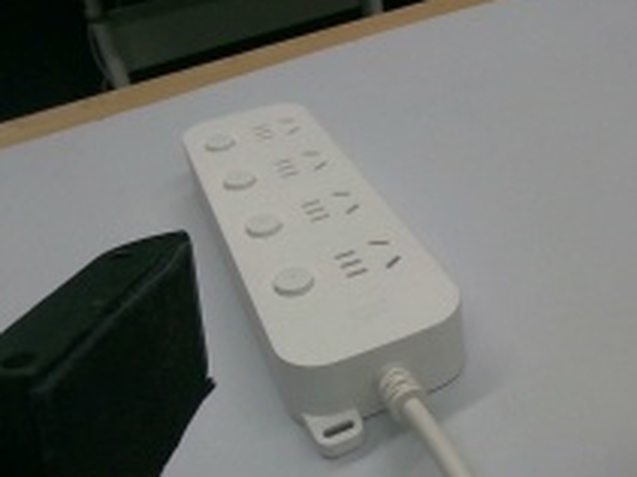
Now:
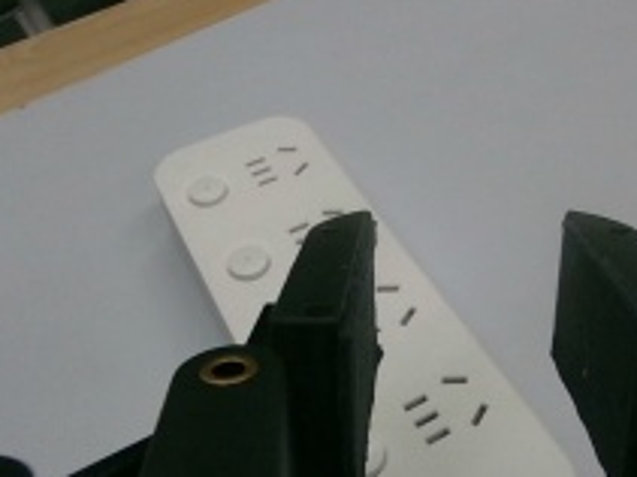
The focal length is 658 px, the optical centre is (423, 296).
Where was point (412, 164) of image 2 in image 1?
[393, 151]
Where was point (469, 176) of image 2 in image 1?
[438, 158]
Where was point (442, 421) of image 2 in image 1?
[362, 264]
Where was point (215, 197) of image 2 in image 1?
[224, 146]
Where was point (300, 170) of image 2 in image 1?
[292, 131]
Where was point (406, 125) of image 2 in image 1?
[394, 128]
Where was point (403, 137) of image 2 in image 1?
[390, 135]
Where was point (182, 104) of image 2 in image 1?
[221, 117]
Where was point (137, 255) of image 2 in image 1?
[164, 203]
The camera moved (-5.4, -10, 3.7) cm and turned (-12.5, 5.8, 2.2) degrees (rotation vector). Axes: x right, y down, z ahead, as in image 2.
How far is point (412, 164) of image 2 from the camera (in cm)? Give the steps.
In image 1: (393, 151)
Lens distortion: small
Corrected for the turn = (393, 151) rotated by (12.5, -5.8, -2.2) degrees = (312, -10)
Shift in y = -10 - 164 = -174 px
Pixels from centre = -10 - 296 = -306 px
Depth = (focal length · move down - pixels from centre · move ahead) / shift = (658 · (-10) - (-306) · 3.7) / (-174) = (-6580 - (-1132.2)) / (-174) = -5447.8 / (-174) = 31.3 cm
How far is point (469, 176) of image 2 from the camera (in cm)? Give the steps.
In image 1: (438, 158)
Lens distortion: small
Corrected for the turn = (438, 158) rotated by (12.5, -5.8, -2.2) degrees = (361, -2)
Shift in y = -2 - 176 = -178 px
Pixels from centre = -2 - 296 = -298 px
Depth = (focal length · move down - pixels from centre · move ahead) / shift = (658 · (-10) - (-298) · 3.7) / (-178) = (-6580 - (-1102.6)) / (-178) = -5477.4 / (-178) = 30.8 cm
